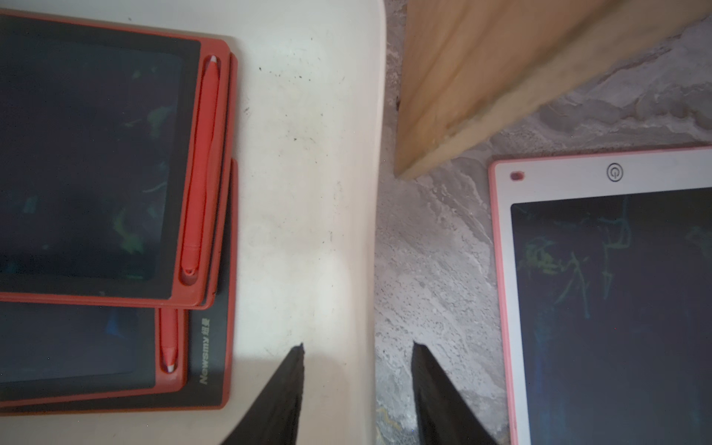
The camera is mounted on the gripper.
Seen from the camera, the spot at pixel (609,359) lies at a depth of 17.9 cm.
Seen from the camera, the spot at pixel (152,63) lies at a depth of 14.4 cm.
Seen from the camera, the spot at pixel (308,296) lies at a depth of 16.3 cm.
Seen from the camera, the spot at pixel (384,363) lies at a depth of 16.8 cm.
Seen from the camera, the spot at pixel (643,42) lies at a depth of 4.1 cm.
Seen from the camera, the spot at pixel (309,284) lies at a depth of 16.3 cm.
